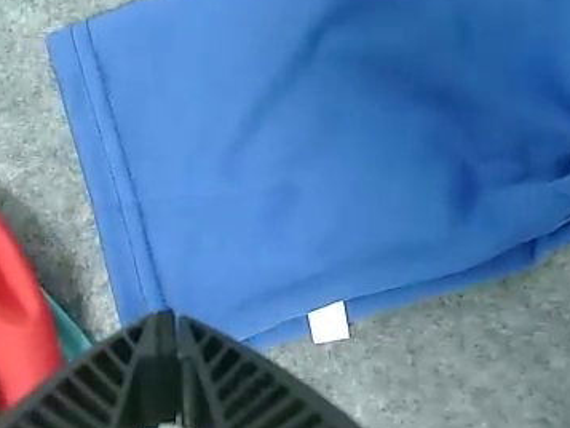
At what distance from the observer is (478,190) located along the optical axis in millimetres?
277

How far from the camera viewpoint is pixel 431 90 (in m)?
0.28

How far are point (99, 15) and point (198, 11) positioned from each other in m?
0.04

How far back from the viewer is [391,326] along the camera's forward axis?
0.926 feet

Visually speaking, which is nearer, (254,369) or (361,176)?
(254,369)

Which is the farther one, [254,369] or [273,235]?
[273,235]

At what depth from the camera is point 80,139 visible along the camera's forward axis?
0.29 metres

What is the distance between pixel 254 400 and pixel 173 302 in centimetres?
18.5

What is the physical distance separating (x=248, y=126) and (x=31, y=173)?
0.305 ft

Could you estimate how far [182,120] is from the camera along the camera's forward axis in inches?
11.46

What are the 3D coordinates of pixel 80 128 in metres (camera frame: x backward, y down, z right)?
(-0.292, -0.035, -0.085)

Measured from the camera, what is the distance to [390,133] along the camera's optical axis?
28.2 cm

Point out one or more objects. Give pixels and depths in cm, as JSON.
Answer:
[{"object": "blue shirt", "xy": [382, 126], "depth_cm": 28.3}, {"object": "white tag", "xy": [328, 324], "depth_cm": 28.3}]

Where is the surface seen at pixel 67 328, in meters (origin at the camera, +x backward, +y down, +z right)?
(-0.284, 0.046, -0.087)

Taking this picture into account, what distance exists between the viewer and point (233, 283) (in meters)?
0.29

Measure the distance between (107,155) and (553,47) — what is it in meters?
0.18

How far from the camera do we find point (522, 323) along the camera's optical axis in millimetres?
279
